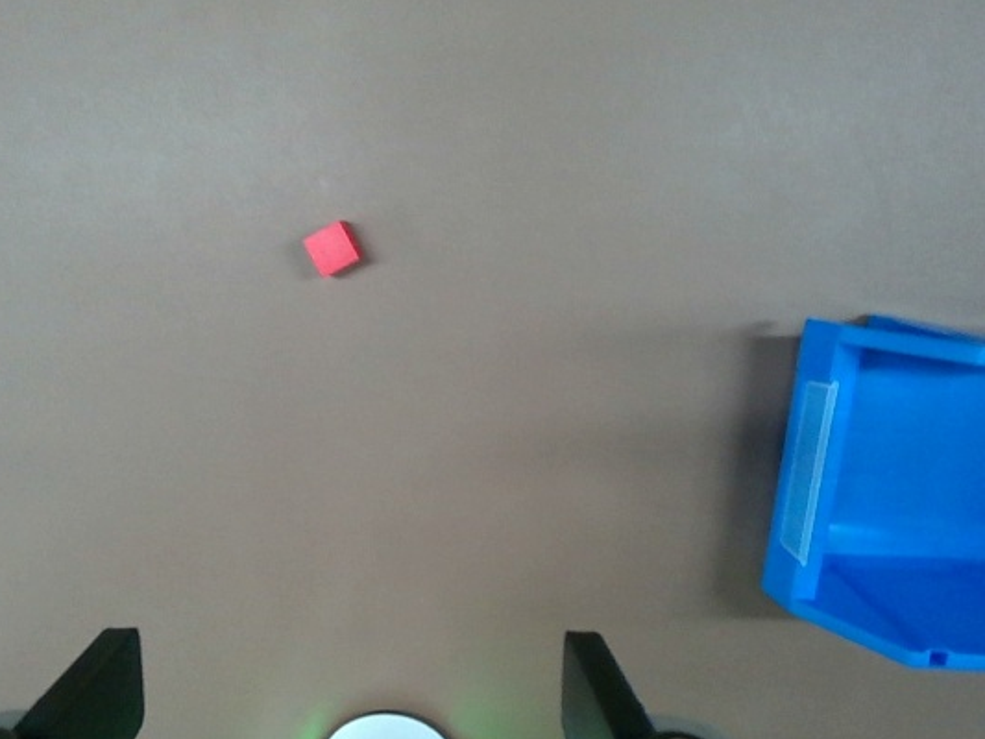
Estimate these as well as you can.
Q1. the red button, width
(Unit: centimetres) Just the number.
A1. Not visible

Q2. What's the depth to the red cube (centimetres)? Just the number.
A2. 58.6

